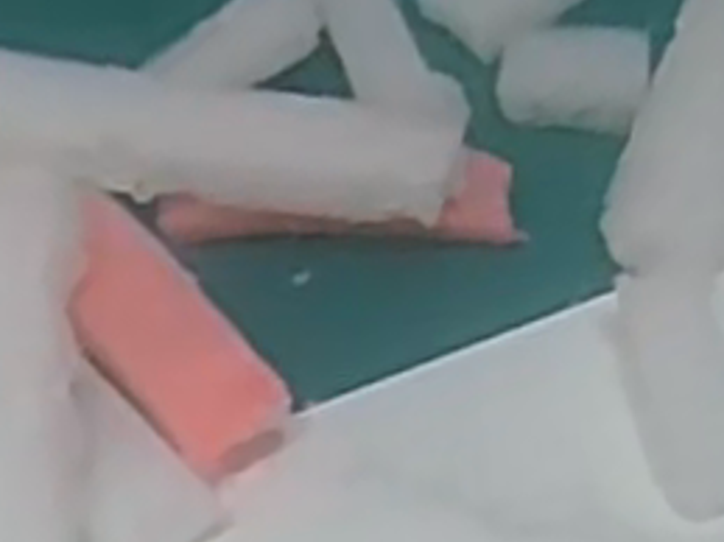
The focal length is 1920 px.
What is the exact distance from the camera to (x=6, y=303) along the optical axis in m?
0.46

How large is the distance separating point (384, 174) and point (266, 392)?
0.252 feet

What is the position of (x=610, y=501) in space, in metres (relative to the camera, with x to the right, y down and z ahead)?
(0.060, 0.055, 0.458)

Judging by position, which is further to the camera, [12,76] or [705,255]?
[12,76]

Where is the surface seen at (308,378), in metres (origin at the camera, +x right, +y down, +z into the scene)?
(-0.013, 0.027, 0.493)

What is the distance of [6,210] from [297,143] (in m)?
0.09

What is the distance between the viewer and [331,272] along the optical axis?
1.734ft

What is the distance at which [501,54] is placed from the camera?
57.1cm

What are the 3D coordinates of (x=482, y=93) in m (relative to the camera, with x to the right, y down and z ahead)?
(0.035, -0.052, 0.563)

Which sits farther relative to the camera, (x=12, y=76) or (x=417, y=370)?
(x=12, y=76)

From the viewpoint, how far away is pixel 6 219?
1.528 ft

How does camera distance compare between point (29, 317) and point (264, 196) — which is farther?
point (264, 196)

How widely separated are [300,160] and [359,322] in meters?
0.05

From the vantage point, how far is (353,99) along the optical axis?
54.6 cm

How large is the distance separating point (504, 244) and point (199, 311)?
0.10 meters

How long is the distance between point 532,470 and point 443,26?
0.17 m

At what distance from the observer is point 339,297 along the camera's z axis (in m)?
0.52

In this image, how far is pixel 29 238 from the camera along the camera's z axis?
466 mm

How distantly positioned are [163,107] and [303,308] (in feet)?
0.24

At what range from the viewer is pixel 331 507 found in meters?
0.47

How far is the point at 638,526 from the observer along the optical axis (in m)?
0.45
